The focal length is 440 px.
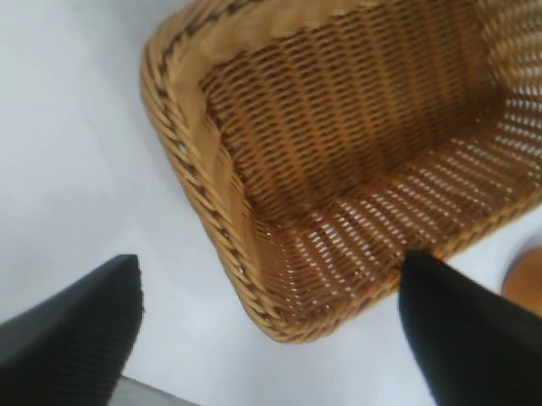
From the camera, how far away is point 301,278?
0.276 metres

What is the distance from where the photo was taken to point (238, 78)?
0.898 feet

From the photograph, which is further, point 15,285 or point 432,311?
point 15,285

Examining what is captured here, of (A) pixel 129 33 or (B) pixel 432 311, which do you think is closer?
(B) pixel 432 311

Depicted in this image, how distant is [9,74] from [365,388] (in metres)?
0.393

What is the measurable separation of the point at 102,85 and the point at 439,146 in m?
0.246

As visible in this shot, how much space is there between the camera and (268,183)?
0.300 meters

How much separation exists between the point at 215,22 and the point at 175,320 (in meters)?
0.227

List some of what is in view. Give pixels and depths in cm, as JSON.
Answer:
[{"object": "orange", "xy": [525, 283], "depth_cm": 43.2}]

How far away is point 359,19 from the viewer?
290 mm

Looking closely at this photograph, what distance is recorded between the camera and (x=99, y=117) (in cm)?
27.2

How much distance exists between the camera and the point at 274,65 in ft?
0.918

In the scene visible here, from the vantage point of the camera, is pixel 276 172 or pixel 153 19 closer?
pixel 153 19

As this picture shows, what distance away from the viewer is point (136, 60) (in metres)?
0.271

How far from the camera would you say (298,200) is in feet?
1.025

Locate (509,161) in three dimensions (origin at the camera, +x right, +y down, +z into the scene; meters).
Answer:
(0.166, -0.022, 0.313)

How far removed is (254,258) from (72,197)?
0.124m

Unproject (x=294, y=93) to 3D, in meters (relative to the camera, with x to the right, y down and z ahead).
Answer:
(0.012, -0.065, 0.290)
